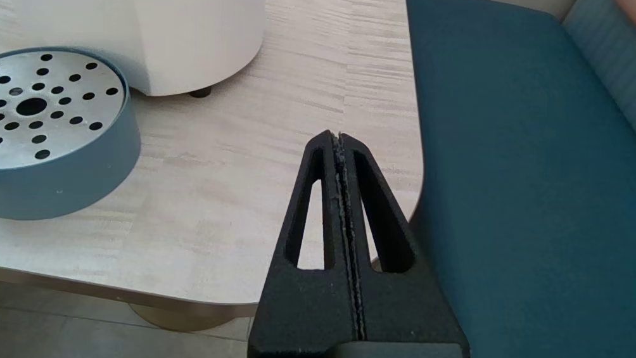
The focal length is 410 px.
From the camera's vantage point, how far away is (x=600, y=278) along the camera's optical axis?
605 mm

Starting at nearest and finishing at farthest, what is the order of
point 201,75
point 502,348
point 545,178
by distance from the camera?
point 201,75 → point 502,348 → point 545,178

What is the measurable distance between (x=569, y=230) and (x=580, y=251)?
0.037 meters

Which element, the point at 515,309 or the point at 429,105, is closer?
the point at 515,309

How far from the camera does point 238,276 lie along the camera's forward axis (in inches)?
9.47

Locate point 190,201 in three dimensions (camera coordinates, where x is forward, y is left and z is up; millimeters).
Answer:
(270, 86, -15)

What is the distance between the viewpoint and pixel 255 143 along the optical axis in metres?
0.306

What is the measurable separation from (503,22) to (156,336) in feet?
3.700

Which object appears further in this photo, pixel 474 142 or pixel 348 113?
pixel 474 142

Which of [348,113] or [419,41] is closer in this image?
[348,113]

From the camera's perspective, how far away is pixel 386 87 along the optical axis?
37.6 cm

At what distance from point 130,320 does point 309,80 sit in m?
0.822

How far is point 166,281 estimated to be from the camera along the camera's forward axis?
0.763ft

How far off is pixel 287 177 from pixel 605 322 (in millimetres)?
523

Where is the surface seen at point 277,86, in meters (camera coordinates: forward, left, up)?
(0.358, 0.036, 0.082)

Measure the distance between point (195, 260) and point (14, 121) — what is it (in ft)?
0.464

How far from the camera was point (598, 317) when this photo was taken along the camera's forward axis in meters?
0.567

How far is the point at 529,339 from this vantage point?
53.5cm

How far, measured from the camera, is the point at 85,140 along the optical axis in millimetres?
234

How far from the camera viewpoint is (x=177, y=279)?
0.234 m

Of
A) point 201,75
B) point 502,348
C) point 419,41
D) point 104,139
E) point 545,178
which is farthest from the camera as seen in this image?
point 419,41

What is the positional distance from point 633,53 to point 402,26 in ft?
2.432

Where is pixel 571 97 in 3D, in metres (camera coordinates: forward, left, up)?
(0.864, -0.525, 0.171)
